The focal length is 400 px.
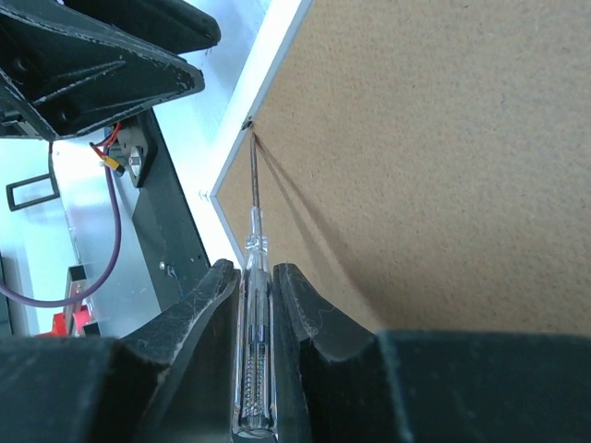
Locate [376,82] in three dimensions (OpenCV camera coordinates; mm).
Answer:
(27, -48, 140)

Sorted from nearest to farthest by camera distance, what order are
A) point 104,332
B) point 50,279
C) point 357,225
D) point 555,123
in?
1. point 555,123
2. point 357,225
3. point 104,332
4. point 50,279

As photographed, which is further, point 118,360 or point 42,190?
point 42,190

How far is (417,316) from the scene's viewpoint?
0.463 feet

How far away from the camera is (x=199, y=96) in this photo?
283 millimetres

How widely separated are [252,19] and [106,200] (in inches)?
15.53

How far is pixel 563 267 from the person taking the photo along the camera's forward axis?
105 millimetres

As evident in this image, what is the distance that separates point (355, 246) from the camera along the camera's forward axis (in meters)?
0.16

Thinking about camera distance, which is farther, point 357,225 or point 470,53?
point 357,225

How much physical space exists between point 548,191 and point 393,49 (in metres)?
0.06

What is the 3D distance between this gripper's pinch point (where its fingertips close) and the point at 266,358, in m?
0.04

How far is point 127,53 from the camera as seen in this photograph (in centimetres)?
17.3

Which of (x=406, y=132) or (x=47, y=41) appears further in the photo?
(x=47, y=41)

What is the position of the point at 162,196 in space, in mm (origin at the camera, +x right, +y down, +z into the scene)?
(-122, -23, 359)

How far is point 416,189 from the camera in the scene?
134 millimetres

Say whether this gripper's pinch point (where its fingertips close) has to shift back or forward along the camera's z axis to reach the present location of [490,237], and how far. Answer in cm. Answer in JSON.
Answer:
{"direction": "back", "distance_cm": 3.1}

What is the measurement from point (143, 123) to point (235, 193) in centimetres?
19.7

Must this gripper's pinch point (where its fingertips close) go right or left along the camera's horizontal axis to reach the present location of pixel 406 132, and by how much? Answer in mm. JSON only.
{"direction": "right", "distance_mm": 51}

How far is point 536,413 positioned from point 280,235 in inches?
6.61

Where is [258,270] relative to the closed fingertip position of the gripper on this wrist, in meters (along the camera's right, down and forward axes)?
(0.001, 0.000, -0.006)

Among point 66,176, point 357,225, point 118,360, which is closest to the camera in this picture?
point 118,360

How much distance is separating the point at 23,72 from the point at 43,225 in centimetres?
256.3

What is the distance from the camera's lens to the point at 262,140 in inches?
7.74

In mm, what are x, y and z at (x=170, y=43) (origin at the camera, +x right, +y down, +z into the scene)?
(-69, -97, 213)

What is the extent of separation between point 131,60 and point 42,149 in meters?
2.79

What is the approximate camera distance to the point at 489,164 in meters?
0.12

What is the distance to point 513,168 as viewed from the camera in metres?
0.11
